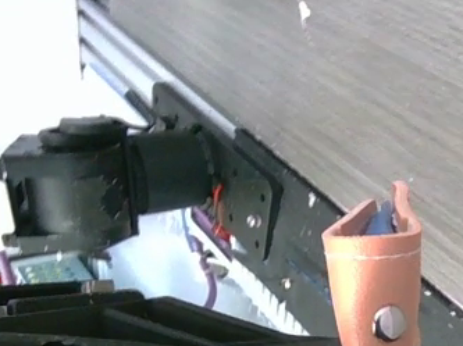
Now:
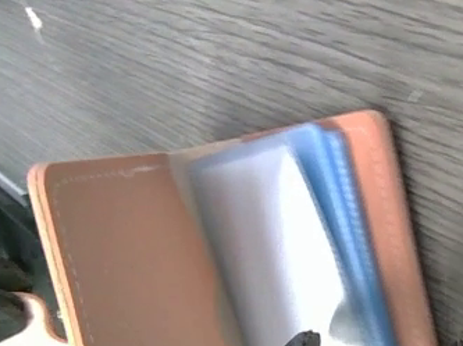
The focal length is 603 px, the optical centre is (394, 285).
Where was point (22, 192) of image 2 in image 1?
[234, 129]
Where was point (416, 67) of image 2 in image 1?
out of view
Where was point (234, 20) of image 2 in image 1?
out of view
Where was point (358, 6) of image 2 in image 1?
out of view
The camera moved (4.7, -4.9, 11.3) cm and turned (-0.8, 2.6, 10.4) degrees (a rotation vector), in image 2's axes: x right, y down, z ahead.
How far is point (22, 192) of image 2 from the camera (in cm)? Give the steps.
Match in image 1: (234, 129)
Lens distortion: small
Without the rotation = (234, 129) rotated by (0.8, -2.6, -10.4) degrees = (177, 152)
Parallax in x = 177 - 22 = 155 px
Pixels from centre = 177 - 394 = -217 px
Depth = (focal length × move right - pixels from centre × move ahead) / parallax = (603 × 4.7 - (-217) × 11.3) / 155 = (2834.1 - (-2452.1)) / 155 = 5286.2 / 155 = 34.1 cm
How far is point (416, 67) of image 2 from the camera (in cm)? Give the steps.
Match in image 1: out of view, so can't triangulate
Estimated depth ≈ 12.8 cm
